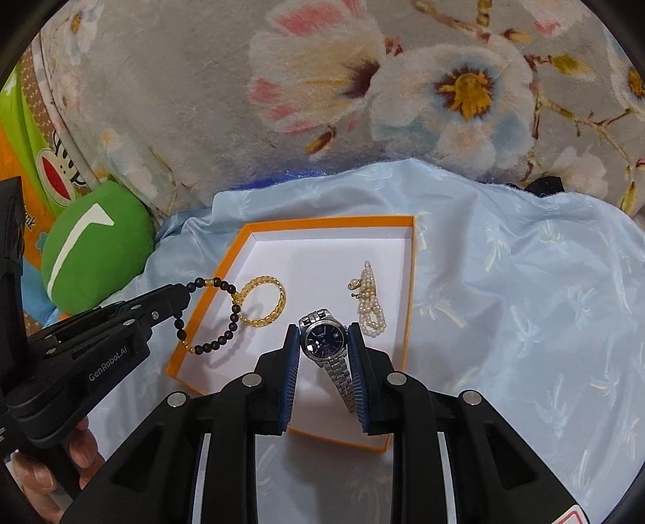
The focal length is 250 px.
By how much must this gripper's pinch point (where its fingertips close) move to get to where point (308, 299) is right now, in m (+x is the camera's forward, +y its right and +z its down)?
(0.113, -0.016, -0.009)

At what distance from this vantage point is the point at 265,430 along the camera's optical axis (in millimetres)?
65

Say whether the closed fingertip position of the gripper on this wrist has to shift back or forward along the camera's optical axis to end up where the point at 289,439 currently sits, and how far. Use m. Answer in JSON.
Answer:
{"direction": "forward", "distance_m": 0.029}

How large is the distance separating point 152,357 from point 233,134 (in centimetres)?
31.9

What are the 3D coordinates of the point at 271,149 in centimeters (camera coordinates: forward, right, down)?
(32.1, -7.4, -17.3)

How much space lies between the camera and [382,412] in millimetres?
67

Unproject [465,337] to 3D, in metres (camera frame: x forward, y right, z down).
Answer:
(0.175, 0.115, 0.054)

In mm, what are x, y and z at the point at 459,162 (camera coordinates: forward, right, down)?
(266, 174, -139)

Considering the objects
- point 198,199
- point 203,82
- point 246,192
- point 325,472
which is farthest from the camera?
point 198,199

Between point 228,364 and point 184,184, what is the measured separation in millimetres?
344

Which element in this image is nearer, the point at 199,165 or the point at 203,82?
the point at 203,82

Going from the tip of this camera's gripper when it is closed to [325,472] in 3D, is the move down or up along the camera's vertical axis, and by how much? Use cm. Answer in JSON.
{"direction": "down", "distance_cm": 10.6}

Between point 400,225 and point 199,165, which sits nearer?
point 400,225

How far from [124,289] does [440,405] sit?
50.3 cm

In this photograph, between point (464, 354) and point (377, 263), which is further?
point (377, 263)

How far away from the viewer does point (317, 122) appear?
0.893 feet

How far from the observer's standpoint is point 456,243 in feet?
0.71

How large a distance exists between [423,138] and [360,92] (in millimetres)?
95

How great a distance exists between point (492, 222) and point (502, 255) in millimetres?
36

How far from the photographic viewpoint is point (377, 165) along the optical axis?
28.3 cm

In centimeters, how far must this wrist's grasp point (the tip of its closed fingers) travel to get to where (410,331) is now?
10.2

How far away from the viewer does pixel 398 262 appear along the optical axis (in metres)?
0.24

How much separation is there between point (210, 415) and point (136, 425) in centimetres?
23.2

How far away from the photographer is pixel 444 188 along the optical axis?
0.24m

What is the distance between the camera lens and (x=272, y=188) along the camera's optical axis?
327 millimetres

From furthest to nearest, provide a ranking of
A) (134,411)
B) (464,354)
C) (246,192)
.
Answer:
1. (246,192)
2. (134,411)
3. (464,354)

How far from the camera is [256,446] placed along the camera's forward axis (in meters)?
0.16
